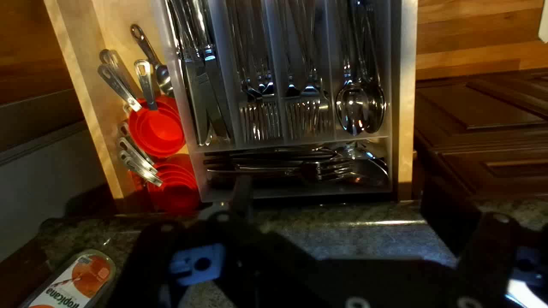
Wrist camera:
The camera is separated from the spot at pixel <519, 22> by 98.0 centimetres.
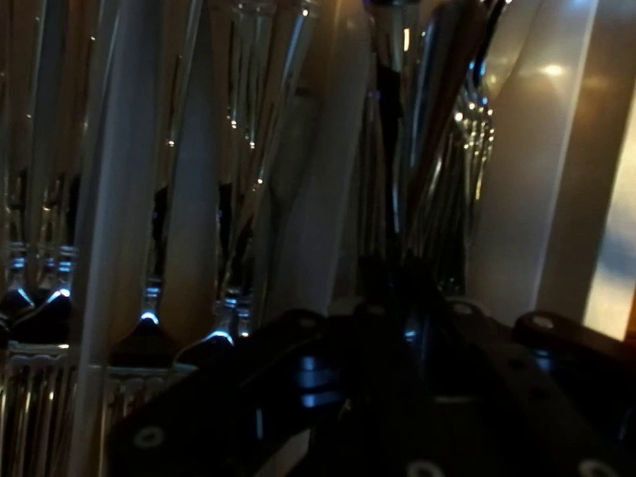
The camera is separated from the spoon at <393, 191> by 17.3 centimetres.
